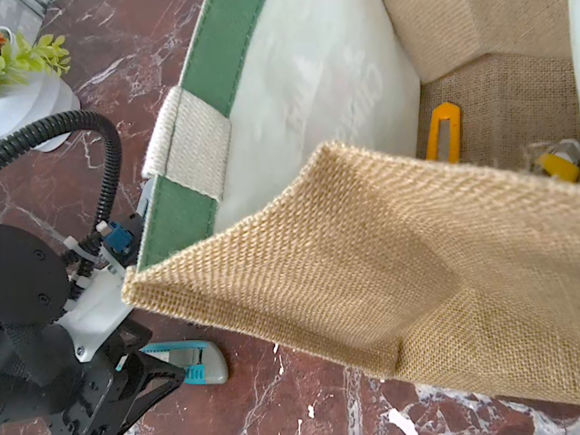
Q: Compare the depth of pixel (340, 408) and pixel (314, 250); which is closer to the camera?
A: Pixel (314, 250)
Q: Kindly provide the distance between the tan jute pouch @ (428, 290) and pixel (314, 250).
A: 100 millimetres
Q: As seen in the photo, which lies farther from the camera: the tan jute pouch @ (428, 290) or pixel (391, 404)?
A: Pixel (391, 404)
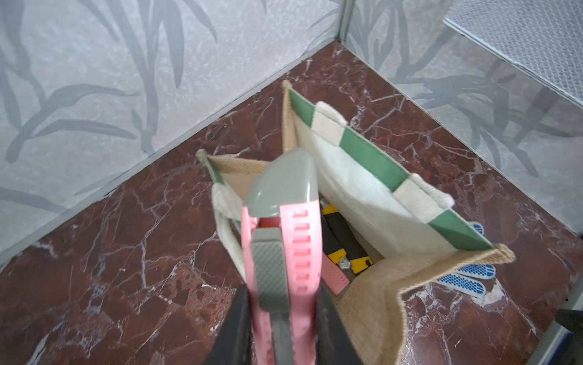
Q: Compare the depth of the pink art knife @ (300, 247) and pixel (438, 265); which is closer to the camera?
A: The pink art knife @ (300, 247)
Q: Kindly provide the distance between pixel (440, 71) and the pink art knife @ (300, 247).
A: 594 millimetres
Q: As seen in the photo, which lies farther from the camera: pixel (155, 160) or pixel (448, 240)?
A: Pixel (155, 160)
